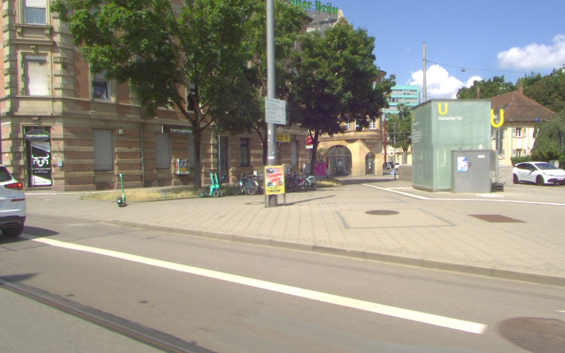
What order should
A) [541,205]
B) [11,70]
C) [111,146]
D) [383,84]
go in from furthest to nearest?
[383,84] → [111,146] → [11,70] → [541,205]

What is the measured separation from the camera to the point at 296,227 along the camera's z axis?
888 centimetres

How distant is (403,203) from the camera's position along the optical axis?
1261cm

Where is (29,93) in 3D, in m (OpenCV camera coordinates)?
(-13.37, -4.30, 22.57)

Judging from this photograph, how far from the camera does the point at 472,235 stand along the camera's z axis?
7431 millimetres

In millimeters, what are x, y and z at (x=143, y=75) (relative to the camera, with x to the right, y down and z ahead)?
(-6180, -4386, 18513)

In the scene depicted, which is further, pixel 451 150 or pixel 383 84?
pixel 383 84

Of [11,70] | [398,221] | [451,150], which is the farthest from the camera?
[11,70]

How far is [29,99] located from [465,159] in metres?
22.2

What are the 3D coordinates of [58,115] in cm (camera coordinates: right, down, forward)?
(-1185, -318, 2250)

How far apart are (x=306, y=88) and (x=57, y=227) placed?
19219 millimetres

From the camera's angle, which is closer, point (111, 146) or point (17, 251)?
point (17, 251)

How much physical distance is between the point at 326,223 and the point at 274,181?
3779 mm

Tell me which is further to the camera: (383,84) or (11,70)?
(383,84)

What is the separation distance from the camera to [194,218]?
10682mm

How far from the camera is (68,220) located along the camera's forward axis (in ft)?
38.0

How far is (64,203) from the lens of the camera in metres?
16.1

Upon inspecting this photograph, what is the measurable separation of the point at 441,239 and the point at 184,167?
23374 millimetres

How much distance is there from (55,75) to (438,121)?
20.0 metres

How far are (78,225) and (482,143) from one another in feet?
52.8

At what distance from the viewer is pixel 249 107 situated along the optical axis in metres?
23.8

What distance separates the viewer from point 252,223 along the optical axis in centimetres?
958

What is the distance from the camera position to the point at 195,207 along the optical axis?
530 inches
